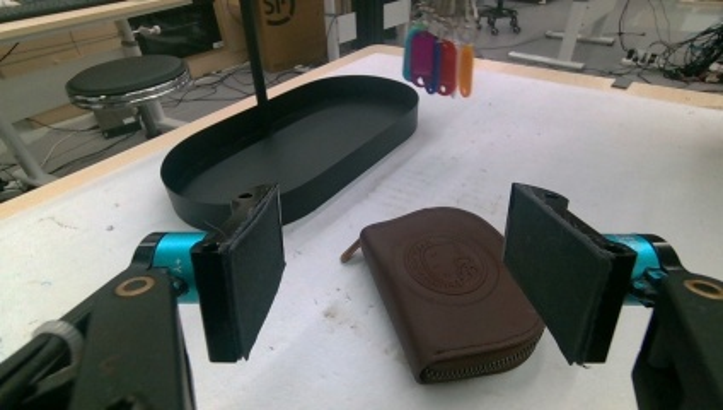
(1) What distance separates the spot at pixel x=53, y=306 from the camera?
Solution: 24.0 centimetres
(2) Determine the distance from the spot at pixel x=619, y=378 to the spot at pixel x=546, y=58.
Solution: 277.0 centimetres
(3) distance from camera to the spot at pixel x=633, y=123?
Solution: 41.1 centimetres
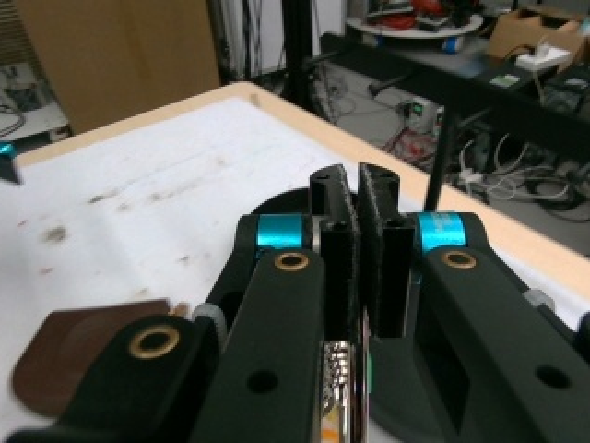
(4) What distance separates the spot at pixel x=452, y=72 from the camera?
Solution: 25.5 centimetres
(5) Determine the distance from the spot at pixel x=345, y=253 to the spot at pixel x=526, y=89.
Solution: 160.2 centimetres
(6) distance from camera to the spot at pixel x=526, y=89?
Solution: 137.8 centimetres
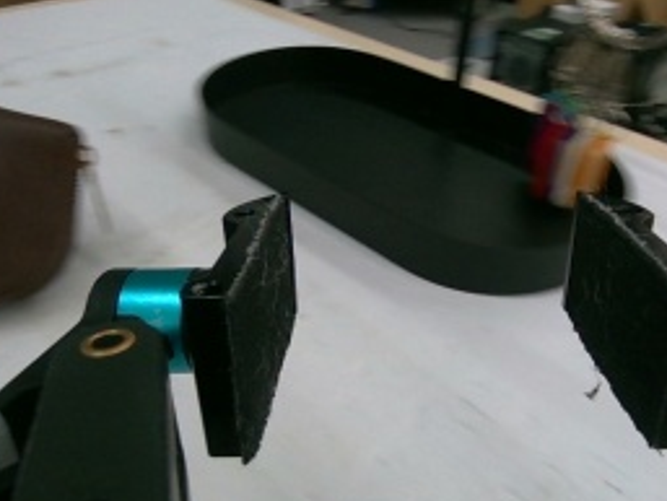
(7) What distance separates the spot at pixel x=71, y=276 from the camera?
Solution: 28.2 centimetres
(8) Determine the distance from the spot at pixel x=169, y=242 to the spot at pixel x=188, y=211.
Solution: 2.8 centimetres
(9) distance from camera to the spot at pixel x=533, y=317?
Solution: 25.7 centimetres
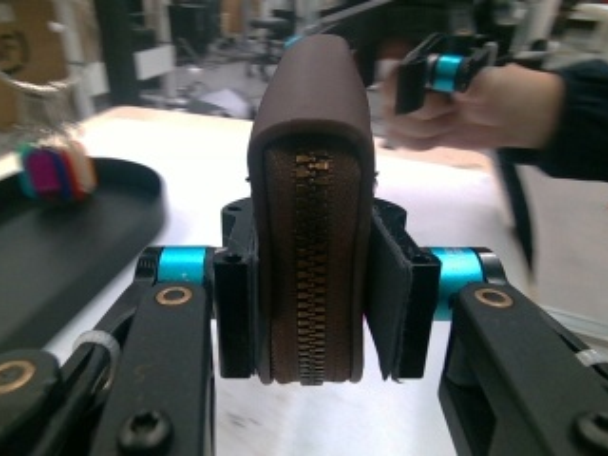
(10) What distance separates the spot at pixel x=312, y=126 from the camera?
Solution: 7.4 centimetres
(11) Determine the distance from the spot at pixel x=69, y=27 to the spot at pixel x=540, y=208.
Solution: 224.4 centimetres
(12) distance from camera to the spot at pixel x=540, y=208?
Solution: 177.5 centimetres
